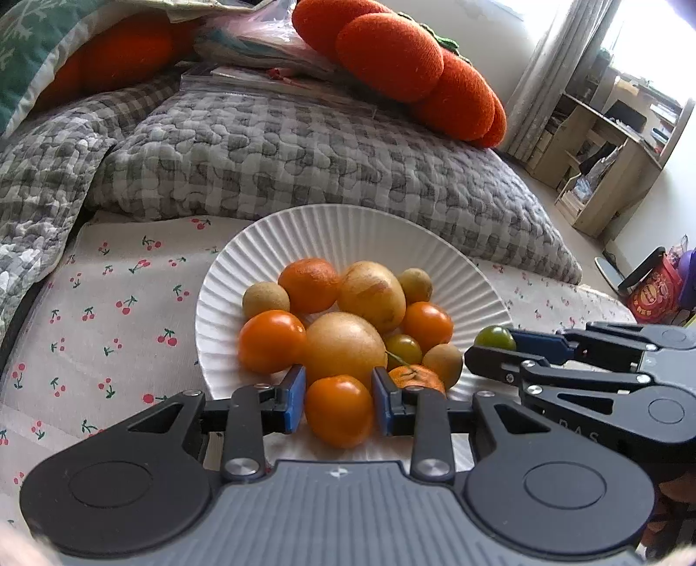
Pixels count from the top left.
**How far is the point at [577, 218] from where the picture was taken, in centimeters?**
148.4 cm.

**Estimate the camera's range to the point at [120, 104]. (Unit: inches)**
10.4 in.

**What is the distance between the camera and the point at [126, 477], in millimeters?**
49 mm.

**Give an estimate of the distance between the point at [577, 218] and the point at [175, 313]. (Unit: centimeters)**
204.1 cm.

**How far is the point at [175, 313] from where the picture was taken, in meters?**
0.199 m.

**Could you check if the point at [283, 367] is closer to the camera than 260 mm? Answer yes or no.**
Yes.

